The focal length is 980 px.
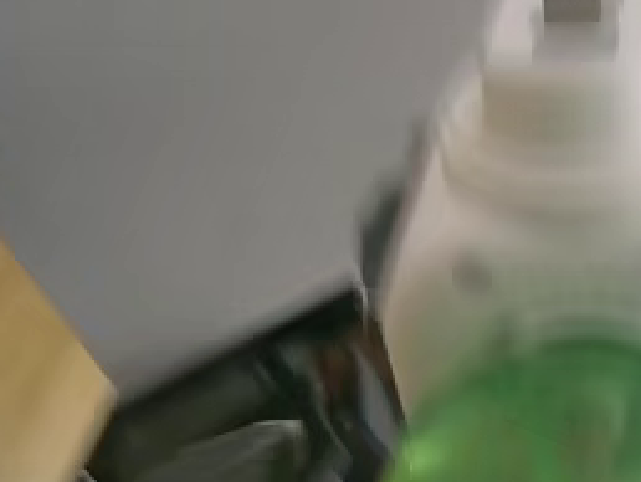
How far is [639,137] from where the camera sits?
0.11m

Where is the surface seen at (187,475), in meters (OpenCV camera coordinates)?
(-0.013, 0.022, 0.094)

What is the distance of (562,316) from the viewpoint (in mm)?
102

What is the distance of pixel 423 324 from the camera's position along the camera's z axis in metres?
0.11

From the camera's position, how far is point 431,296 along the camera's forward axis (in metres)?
0.11

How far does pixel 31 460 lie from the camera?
1.467ft

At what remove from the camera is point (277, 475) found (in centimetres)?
9.3

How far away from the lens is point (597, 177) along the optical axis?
0.10m

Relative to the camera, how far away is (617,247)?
0.333 feet

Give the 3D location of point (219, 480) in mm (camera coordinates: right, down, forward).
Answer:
(-9, 22, 92)

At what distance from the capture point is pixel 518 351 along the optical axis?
9.7 cm
